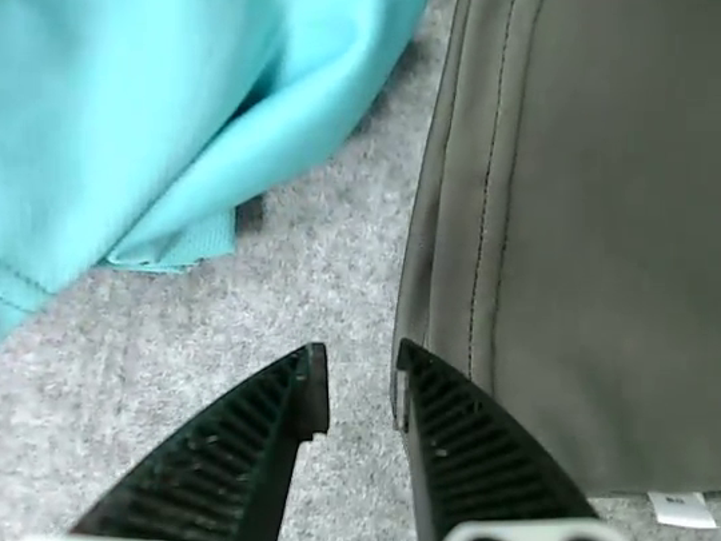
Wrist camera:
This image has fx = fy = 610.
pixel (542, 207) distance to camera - 0.170 m.
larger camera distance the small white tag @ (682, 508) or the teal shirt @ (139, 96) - The small white tag.
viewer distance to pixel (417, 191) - 0.168 m.
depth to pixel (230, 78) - 0.120 m.
